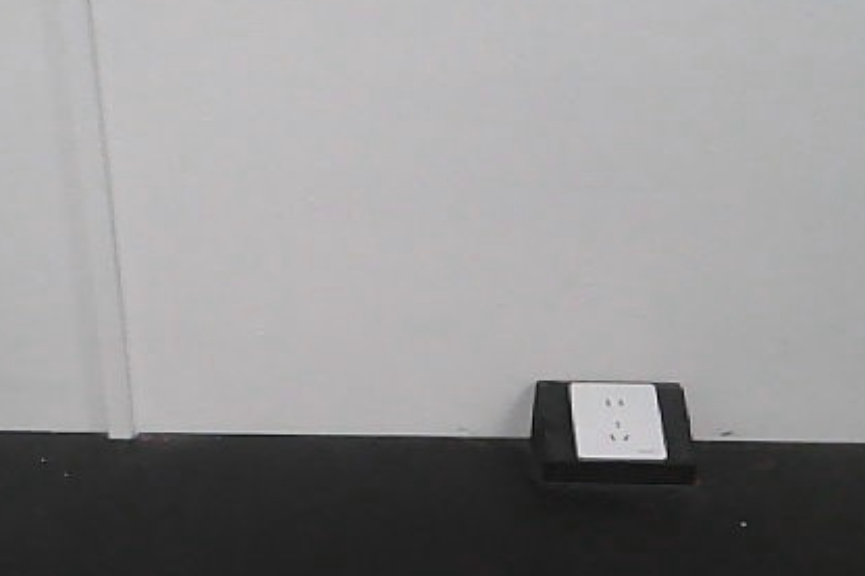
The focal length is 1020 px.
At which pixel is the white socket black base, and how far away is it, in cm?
(631, 433), 99.6 cm
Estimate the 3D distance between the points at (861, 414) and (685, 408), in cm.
18.8
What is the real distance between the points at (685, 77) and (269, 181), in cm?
39.4
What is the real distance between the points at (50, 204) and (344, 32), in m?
0.33
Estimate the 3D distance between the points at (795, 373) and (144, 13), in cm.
73.0
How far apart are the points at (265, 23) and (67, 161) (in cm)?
22.9
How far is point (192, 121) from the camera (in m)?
0.95
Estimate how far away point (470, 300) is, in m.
1.02
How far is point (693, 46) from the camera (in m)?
0.92
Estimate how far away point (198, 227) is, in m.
0.99
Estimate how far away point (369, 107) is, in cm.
94.4
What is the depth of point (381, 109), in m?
0.94
